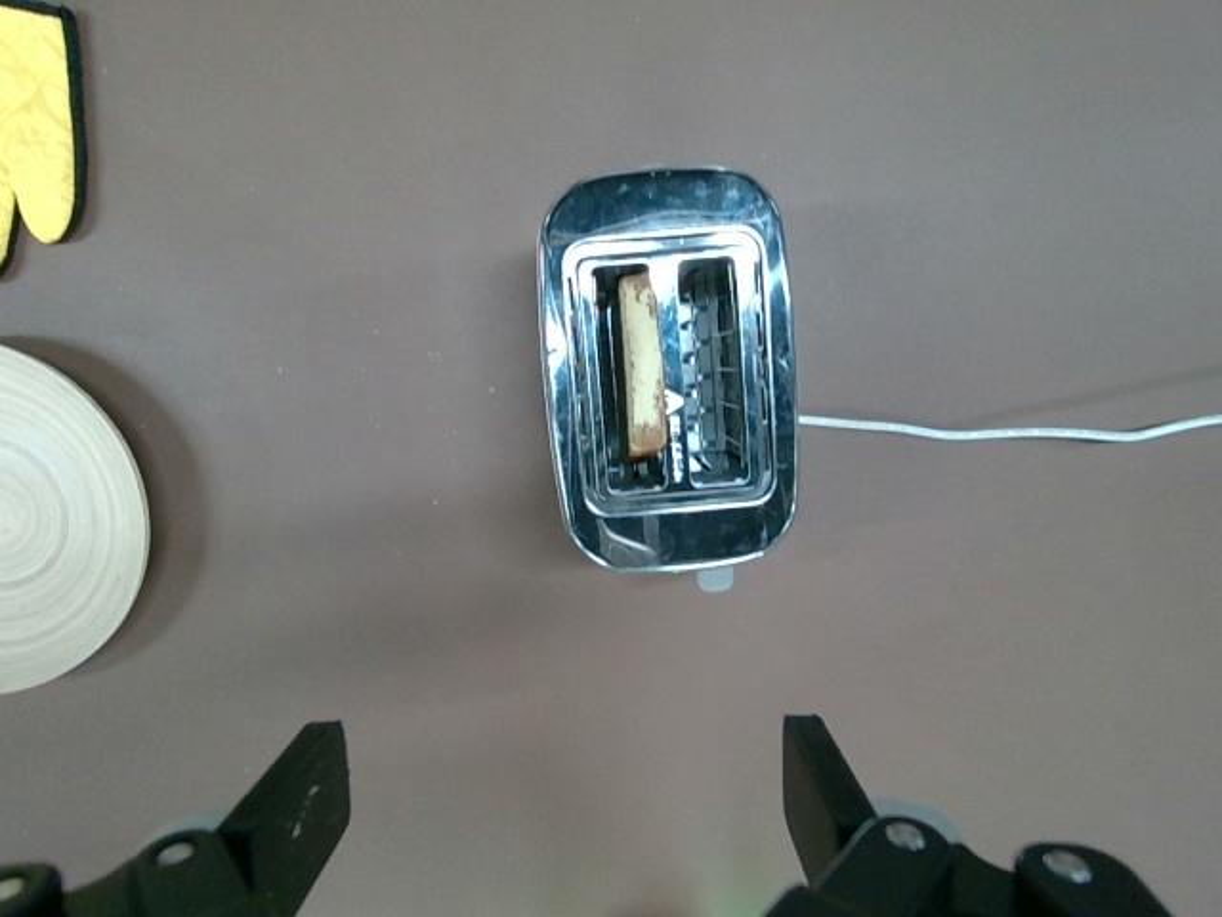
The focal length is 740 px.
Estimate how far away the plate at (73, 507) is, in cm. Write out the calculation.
Real span ≈ 23.9 cm
Opposite edges: (75, 384), (75, 665)
Span in pixels = 665 - 384 = 281 px
Distance from the camera = focal length * real span / span in pixels = 740 * 23.9 / 281 = 62.9 cm
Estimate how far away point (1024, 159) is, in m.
0.61
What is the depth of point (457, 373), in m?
0.63
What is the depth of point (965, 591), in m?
0.66
